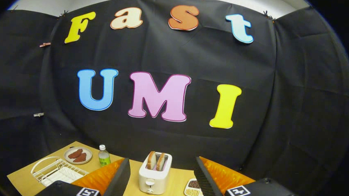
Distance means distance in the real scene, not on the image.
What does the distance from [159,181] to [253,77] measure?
31.84 inches

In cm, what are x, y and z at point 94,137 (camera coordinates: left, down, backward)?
(56.8, 32.1, -79.9)

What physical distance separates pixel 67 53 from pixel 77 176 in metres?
0.964

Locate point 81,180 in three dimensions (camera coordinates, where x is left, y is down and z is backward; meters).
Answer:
(0.076, 0.077, -0.069)

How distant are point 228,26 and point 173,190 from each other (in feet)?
3.582

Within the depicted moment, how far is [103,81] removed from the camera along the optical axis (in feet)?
2.448

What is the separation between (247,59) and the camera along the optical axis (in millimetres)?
714

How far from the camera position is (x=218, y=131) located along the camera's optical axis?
2.501 feet

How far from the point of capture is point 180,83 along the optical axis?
2.423 ft

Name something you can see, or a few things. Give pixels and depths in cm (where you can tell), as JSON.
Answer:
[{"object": "toaster", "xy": [154, 178], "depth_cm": 42.4}, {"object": "rack", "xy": [55, 170]}]

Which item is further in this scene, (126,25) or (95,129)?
(95,129)

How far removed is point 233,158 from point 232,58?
0.749 metres

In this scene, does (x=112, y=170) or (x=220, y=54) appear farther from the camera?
(x=220, y=54)

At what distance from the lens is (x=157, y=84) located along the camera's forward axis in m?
0.745

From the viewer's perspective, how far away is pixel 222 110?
754mm

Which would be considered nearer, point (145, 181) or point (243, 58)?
point (145, 181)

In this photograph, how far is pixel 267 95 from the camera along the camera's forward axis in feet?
2.420

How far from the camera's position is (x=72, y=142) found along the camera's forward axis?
0.827 meters
